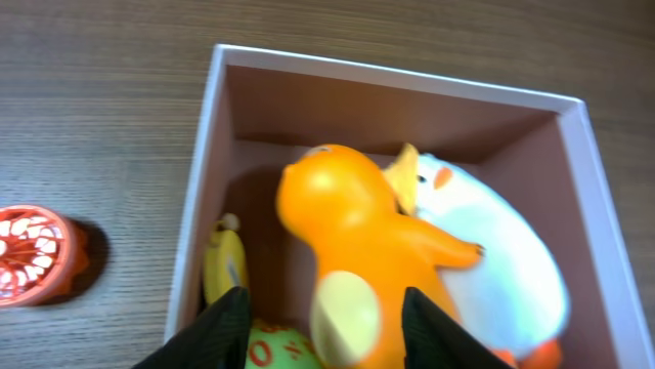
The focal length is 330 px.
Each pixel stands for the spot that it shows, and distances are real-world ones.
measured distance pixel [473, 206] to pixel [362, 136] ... 3.2 in.
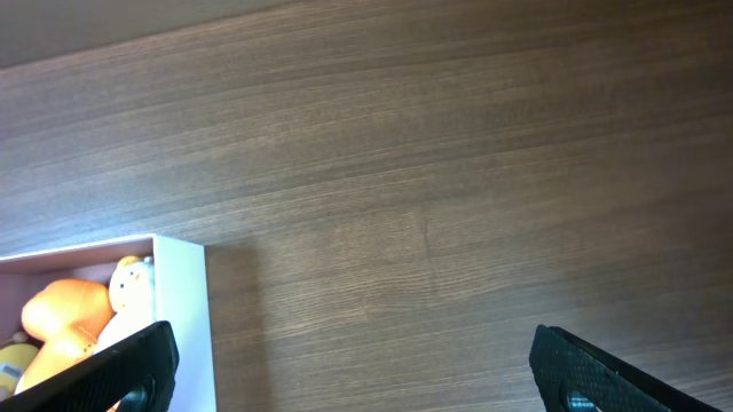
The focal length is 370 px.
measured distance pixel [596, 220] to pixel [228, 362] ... 15.9 in.
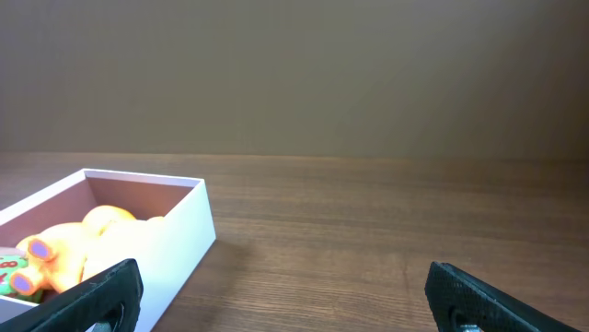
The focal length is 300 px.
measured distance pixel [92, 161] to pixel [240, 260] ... 19.8 in.
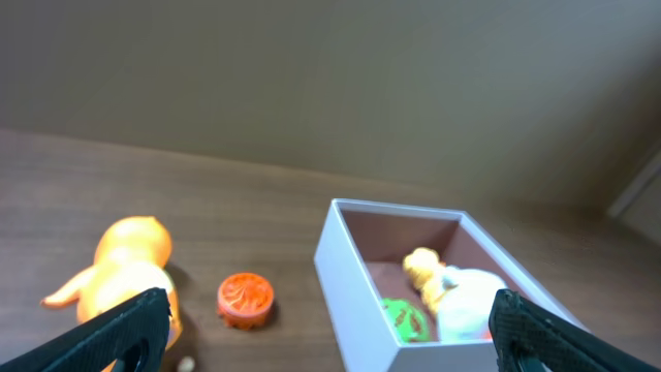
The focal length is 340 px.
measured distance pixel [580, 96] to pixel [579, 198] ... 12.4 in.
